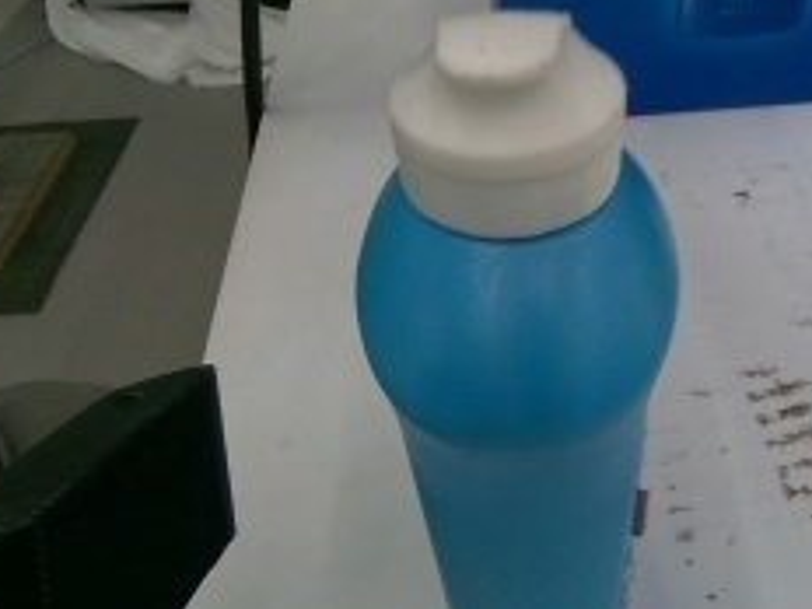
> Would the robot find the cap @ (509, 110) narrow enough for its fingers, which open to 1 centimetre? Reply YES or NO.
NO
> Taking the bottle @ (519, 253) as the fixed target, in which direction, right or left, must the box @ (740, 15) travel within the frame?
left
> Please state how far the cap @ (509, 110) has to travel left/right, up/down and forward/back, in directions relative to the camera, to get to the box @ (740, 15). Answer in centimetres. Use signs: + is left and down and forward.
(-11.5, -14.4, 30.1)
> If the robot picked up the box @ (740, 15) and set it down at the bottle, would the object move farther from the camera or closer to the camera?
closer
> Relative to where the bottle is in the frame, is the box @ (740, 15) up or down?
up
